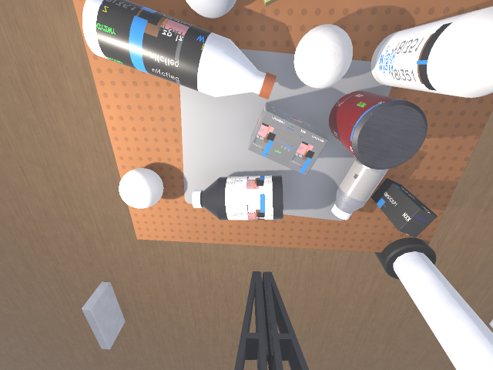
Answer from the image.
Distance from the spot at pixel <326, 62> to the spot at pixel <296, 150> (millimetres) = 102
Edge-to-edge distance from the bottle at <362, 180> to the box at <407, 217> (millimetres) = 22
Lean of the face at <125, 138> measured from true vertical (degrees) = 90
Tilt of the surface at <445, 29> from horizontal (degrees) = 90
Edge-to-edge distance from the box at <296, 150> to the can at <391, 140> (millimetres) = 15
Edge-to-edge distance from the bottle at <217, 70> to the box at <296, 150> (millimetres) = 8
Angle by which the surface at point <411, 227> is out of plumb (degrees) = 90
